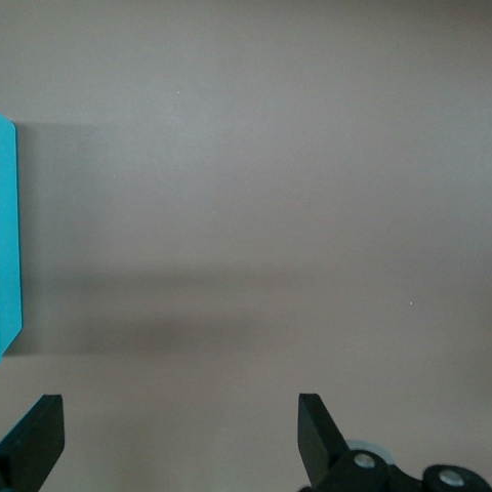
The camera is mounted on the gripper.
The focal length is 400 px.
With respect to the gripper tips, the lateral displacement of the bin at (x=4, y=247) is 25.0 cm left.
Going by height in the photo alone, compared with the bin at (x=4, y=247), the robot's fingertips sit lower.
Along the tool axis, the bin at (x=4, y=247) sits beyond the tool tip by 34.6 cm.
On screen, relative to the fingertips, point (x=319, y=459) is lower.
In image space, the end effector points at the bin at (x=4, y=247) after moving up.
